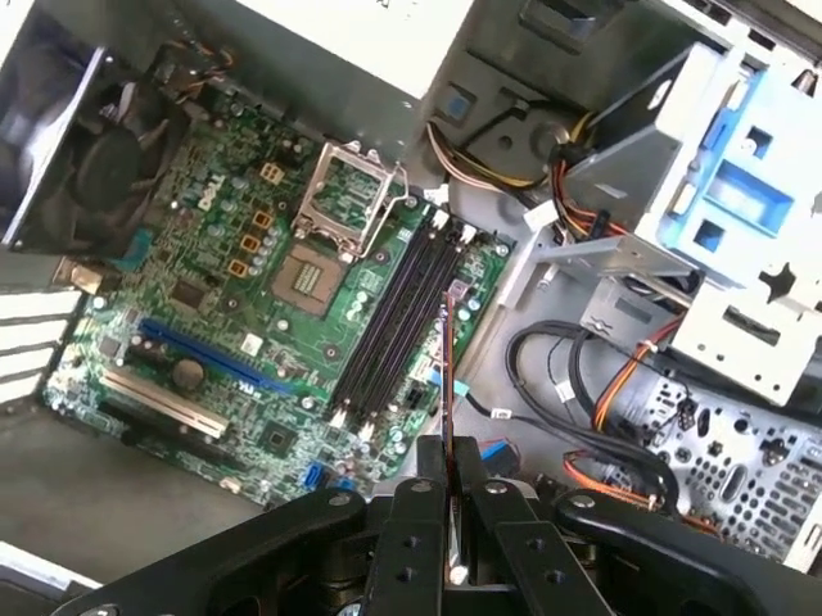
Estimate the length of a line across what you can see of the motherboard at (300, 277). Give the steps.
True size ≈ 24.6 cm
Edges: (201, 476), (362, 154)
Size in the image = √((362 - 201)² + (476 - 154)²) = 360 px
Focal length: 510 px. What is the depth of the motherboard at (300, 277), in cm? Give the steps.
Distance from the camera = focal length × true size / size in the image = 510 × 24.6 / 360 = 34.9 cm
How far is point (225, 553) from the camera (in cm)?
9.0
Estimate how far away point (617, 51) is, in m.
0.260
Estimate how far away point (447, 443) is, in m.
0.162
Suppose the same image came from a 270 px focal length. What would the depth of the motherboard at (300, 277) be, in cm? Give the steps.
Distance from the camera = focal length × true size / size in the image = 270 × 24.6 / 360 = 18.4 cm
